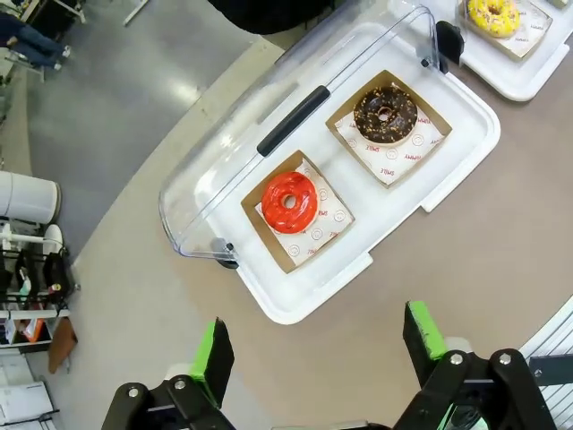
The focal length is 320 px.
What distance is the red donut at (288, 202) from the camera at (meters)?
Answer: 0.495 m
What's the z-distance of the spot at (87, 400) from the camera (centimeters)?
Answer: 195.3 cm
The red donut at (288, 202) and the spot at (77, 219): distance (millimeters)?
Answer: 2381 mm
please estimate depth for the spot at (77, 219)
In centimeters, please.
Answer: 220.5 cm
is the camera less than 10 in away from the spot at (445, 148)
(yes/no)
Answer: no
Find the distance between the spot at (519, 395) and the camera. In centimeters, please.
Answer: 7.2 cm
